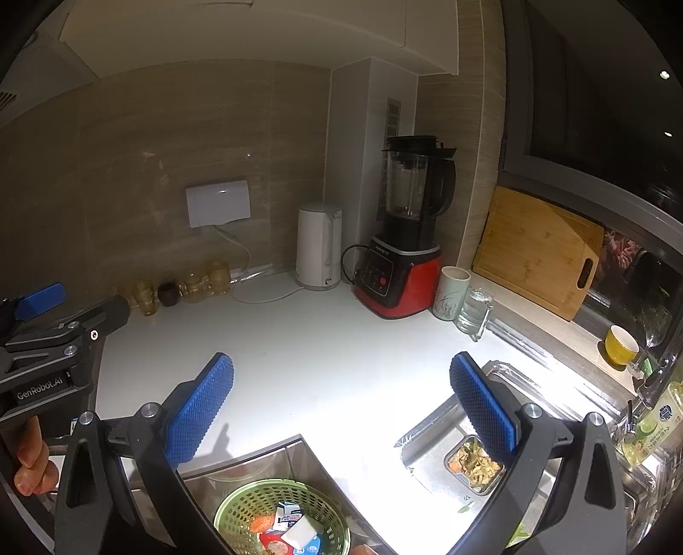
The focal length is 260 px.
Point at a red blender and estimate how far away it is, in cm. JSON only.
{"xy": [397, 278], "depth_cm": 66.9}
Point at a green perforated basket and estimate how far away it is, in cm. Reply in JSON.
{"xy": [259, 498], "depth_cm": 43.1}
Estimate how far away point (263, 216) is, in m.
0.811
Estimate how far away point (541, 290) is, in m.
0.626
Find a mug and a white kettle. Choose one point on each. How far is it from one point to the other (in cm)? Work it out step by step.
Mug: pixel (453, 280), depth ≈ 65.3 cm
White kettle: pixel (319, 238), depth ≈ 75.0 cm
Gap in the image plane ≈ 38.2 cm
Depth gap = 75.0 - 65.3 = 9.7 cm
Distance = √(gap in the image plane² + depth gap²) = √(38.2² + 9.7²) = 39.4 cm
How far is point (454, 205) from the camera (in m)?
0.703
